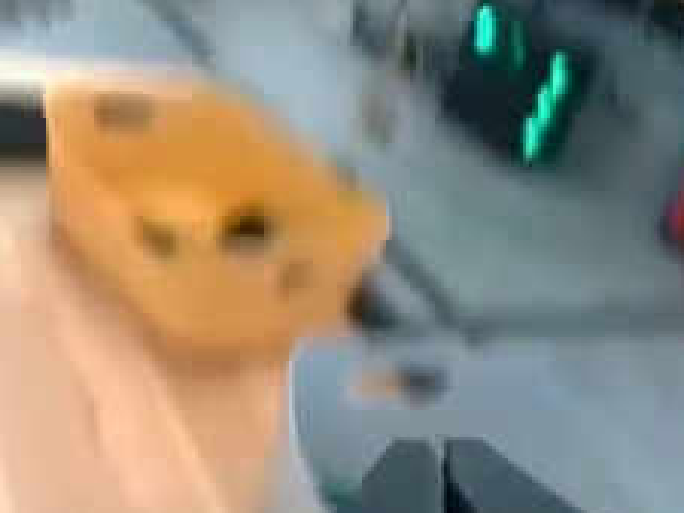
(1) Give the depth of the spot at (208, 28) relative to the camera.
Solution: The camera is 384.3 centimeters from the spot at (208, 28).
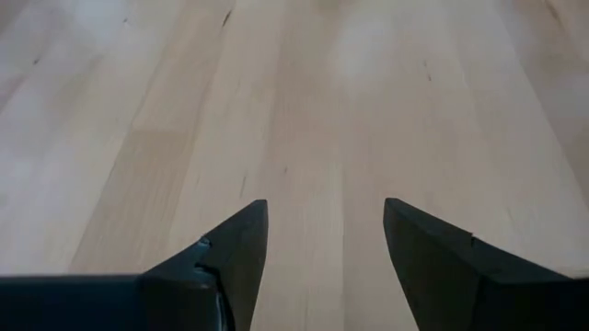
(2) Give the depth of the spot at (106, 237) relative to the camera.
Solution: The camera is 16.2 centimeters from the spot at (106, 237).
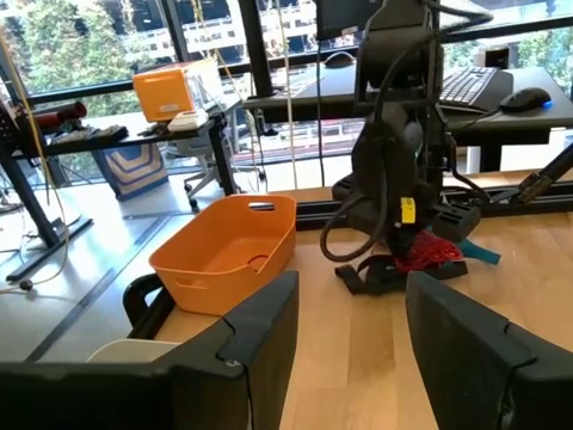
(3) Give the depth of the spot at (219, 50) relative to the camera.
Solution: The camera is 317.0 centimeters from the spot at (219, 50).
